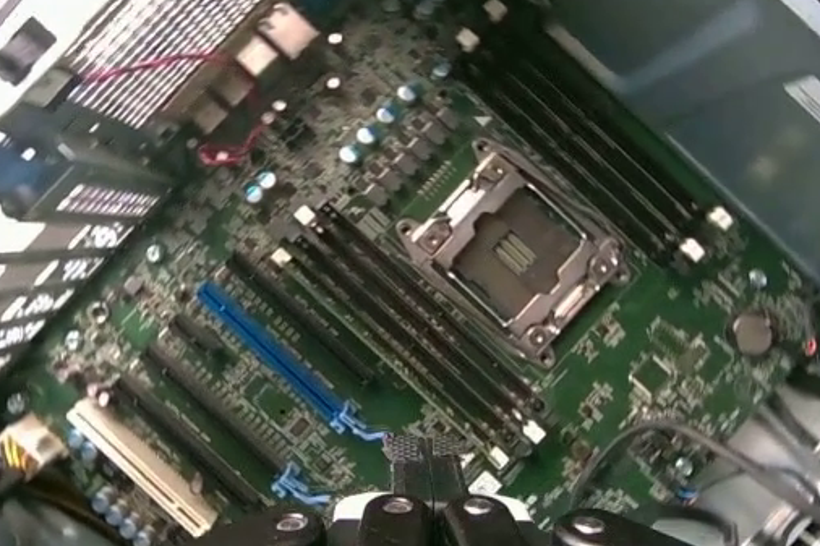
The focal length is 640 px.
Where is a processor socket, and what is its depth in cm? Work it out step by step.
Location: (506, 251)
Endpoints: (450, 194), (585, 305)
Apparent span = sqrt((585 - 450)^2 + (305 - 194)^2) = 175 px
True span ≈ 8.6 cm
Distance from the camera = focal length * true span / apparent span = 640 * 8.6 / 175 = 31.5 cm
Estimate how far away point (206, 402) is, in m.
0.307
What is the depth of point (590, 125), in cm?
31.9
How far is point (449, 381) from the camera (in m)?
0.314
